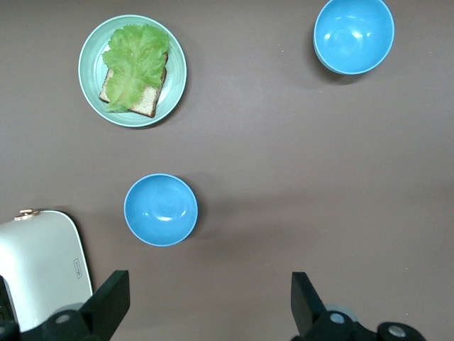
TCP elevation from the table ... 38.2 cm
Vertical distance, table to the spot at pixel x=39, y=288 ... 14.5 cm
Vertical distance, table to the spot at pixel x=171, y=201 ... 1.5 cm
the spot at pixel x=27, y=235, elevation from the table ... 12.5 cm
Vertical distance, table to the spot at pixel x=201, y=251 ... 0.0 cm
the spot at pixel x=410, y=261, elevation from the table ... 0.0 cm
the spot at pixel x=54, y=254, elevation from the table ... 10.0 cm
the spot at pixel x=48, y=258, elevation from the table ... 11.3 cm
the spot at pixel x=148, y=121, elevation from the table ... 1.7 cm
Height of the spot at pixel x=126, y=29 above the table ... 1.9 cm
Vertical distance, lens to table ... 53.9 cm
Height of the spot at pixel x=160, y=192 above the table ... 1.8 cm
